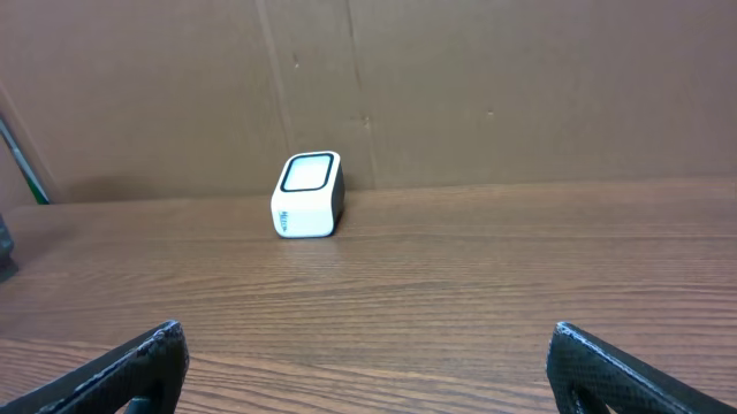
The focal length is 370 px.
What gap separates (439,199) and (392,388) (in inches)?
13.52

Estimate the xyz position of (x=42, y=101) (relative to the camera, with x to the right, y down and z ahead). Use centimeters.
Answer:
(-66.6, -21.4, 76.2)

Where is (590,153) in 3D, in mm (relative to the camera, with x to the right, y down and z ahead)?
(333, -77, 549)

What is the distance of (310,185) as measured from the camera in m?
0.532

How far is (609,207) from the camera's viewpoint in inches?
19.23

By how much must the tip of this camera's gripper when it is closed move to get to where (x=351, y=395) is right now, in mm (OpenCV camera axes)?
(-10, 115, 199)

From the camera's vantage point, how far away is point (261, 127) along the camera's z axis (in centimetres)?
66.3

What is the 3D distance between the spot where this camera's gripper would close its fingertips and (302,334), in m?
0.289

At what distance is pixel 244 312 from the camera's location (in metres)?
0.405

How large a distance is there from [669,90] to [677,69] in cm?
2.6

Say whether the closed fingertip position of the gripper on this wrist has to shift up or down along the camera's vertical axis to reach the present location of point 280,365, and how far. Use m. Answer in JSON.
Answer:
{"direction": "down", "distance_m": 0.107}

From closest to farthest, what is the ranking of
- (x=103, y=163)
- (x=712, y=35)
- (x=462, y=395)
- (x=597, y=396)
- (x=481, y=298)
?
(x=597, y=396), (x=462, y=395), (x=481, y=298), (x=712, y=35), (x=103, y=163)

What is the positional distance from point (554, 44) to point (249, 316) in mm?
517

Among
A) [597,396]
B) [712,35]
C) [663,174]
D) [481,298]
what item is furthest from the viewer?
[663,174]

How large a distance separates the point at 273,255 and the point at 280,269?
4.1 cm

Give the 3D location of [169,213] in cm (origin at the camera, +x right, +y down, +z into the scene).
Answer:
(-37.1, 1.5, 70.7)

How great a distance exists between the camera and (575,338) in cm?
8.3

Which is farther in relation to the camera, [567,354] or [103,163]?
[103,163]

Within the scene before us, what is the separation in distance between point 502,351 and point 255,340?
229 mm

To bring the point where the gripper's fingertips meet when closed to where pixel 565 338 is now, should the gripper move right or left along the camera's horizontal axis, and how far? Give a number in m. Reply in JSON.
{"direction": "right", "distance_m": 0.047}

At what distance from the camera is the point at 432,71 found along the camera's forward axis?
0.553 meters

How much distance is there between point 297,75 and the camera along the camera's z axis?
606mm

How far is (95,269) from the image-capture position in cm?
54.6

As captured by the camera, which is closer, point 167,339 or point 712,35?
point 167,339

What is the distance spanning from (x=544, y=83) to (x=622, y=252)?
10.07 inches

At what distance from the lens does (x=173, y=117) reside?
699 millimetres
